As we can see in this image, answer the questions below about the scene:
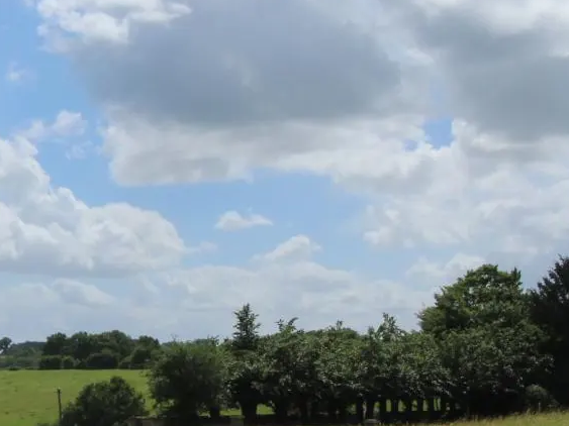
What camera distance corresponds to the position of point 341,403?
1806 inches

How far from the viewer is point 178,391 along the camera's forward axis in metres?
45.1

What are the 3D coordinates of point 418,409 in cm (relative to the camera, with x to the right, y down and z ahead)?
(621, 945, 4767)

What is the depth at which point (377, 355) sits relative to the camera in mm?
45806

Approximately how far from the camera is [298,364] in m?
45.5

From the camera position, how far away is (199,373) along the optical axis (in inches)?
1773

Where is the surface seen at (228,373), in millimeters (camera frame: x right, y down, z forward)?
(-2664, 7650, 45874)

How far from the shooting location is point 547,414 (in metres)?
26.9

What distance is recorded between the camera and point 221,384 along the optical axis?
148 ft

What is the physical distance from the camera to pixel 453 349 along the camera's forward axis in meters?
47.3

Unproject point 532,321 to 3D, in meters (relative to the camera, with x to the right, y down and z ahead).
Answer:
(12.64, 5.86, 54.31)

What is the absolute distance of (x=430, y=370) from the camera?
150 ft
